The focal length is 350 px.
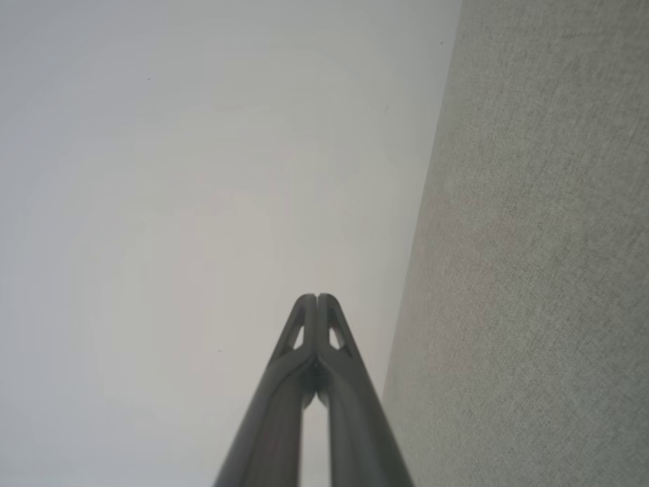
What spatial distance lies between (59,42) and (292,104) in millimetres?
289

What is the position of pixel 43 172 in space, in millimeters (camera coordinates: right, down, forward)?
(-378, -96, 453)

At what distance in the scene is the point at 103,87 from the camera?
1.430 ft

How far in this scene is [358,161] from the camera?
526mm

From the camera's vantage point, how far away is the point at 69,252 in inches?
19.46

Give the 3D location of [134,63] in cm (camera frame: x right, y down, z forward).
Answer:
(-23.9, -22.6, 43.8)

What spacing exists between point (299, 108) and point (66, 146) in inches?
12.38

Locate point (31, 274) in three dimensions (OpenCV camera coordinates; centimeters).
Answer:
(-43.9, 4.5, 49.3)

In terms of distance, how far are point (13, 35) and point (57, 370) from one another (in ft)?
1.639

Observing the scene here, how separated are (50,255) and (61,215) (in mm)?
67

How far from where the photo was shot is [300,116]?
19.51 inches

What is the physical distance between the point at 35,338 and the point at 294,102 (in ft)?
1.827

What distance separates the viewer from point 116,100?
444mm

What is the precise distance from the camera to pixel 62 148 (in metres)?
0.448

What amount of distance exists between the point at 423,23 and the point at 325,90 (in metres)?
0.161

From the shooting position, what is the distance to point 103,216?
1.598ft

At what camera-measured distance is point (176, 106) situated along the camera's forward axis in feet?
1.518

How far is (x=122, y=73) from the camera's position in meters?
0.437
